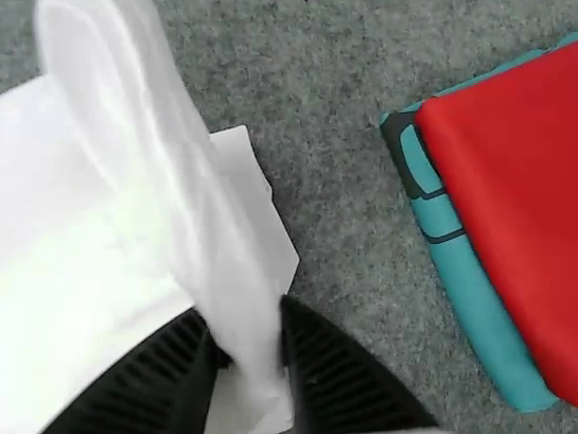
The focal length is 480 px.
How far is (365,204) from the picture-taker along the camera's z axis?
0.734 ft

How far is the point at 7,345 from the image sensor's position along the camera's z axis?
16.3 centimetres

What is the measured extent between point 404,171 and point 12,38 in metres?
0.17

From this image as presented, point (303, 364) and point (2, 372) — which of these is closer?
point (303, 364)

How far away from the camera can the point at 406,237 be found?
0.752ft

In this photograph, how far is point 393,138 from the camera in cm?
21.9

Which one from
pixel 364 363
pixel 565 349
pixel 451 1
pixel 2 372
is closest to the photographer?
pixel 364 363

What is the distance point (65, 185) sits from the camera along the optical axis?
17.0 centimetres

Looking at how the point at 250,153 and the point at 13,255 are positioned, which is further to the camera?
the point at 250,153

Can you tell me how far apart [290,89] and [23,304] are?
0.14 metres

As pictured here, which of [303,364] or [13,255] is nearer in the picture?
[303,364]

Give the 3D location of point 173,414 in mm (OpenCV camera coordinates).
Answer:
(-20, 35, 84)

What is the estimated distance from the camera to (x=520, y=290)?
199mm

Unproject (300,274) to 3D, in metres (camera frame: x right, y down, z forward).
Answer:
(0.005, 0.025, 0.210)

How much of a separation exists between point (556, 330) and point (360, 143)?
11.1cm

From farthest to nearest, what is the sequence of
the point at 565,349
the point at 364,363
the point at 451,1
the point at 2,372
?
the point at 451,1
the point at 565,349
the point at 2,372
the point at 364,363

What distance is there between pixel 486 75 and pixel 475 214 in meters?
0.07

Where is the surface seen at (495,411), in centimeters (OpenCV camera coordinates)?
(9.8, 9.2, 23.6)

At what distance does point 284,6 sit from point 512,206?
13.0cm

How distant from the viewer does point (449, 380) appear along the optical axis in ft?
0.75

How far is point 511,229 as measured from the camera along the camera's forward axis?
0.657 feet

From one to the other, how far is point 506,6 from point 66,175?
234mm

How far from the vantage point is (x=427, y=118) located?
20.2cm
